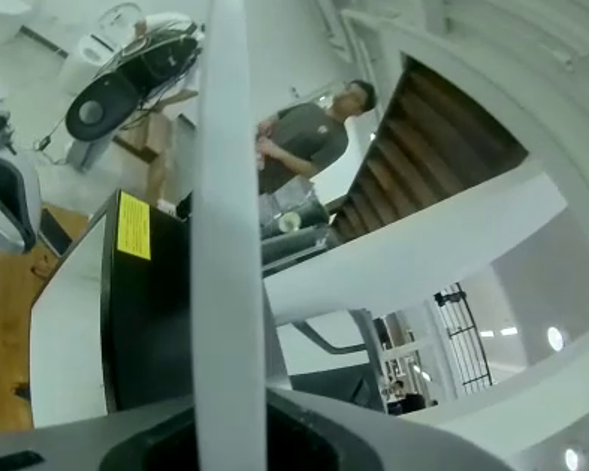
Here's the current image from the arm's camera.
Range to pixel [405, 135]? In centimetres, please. 217.6 cm
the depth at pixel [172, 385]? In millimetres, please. 155 mm
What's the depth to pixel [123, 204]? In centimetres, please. 20.4 cm
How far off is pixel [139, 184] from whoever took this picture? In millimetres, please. 1944 mm
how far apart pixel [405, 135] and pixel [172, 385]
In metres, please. 2.615 m
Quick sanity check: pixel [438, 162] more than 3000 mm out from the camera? nope
